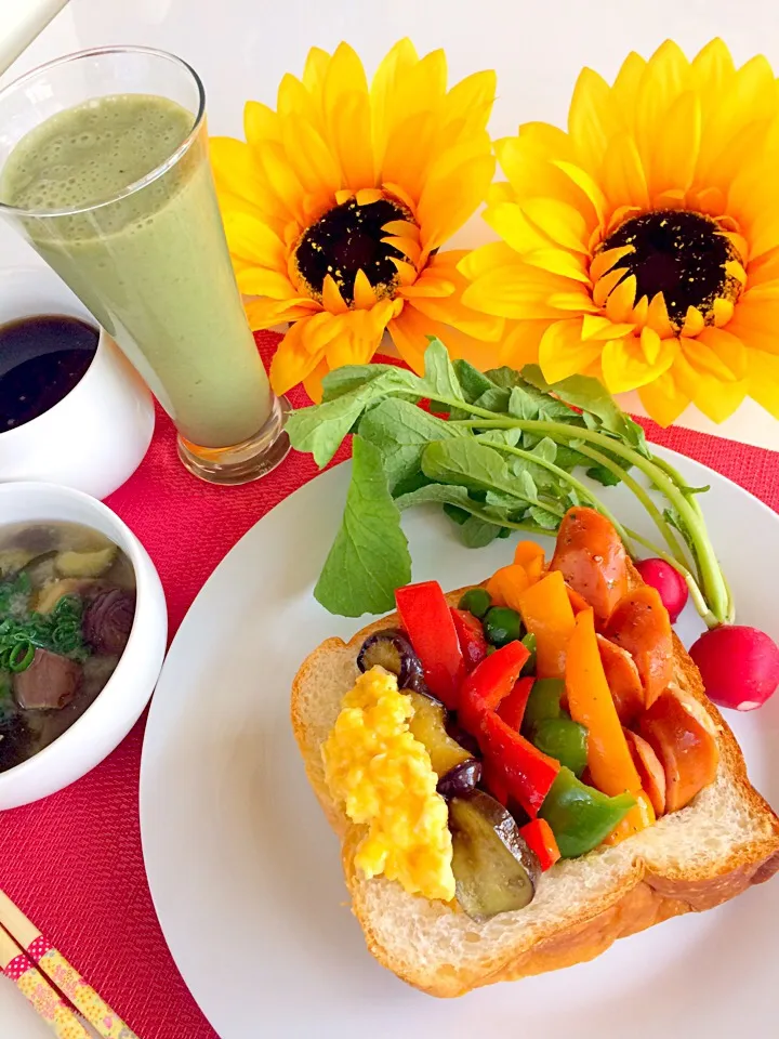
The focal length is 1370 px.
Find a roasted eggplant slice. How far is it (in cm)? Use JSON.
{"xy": [489, 858], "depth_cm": 36.2}
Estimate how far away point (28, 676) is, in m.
0.409
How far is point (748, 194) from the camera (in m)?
0.429
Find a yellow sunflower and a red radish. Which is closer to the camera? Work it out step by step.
Yellow sunflower: pixel (357, 209), depth ≈ 46.3 cm
Red radish: pixel (665, 584), depth ≈ 41.7 cm
Comparison: 41.7 < 46.3
Answer: red radish
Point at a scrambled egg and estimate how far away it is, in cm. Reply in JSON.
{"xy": [390, 788], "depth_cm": 35.7}
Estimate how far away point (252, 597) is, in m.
0.435
